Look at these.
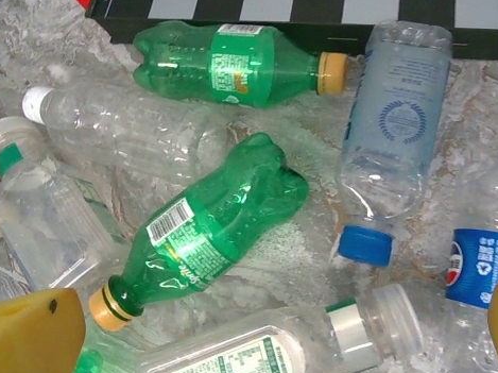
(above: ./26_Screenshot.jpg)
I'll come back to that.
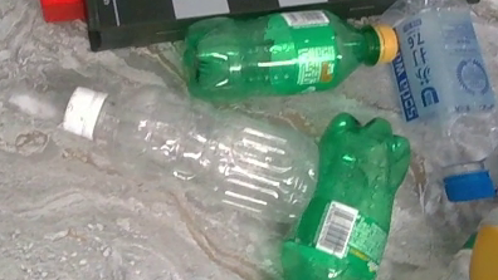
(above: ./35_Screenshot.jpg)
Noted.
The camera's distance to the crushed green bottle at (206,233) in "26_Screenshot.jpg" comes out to 9.9 in.
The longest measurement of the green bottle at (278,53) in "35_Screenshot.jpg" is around 6.4 in.
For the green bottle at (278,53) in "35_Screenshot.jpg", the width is 2.2 in.
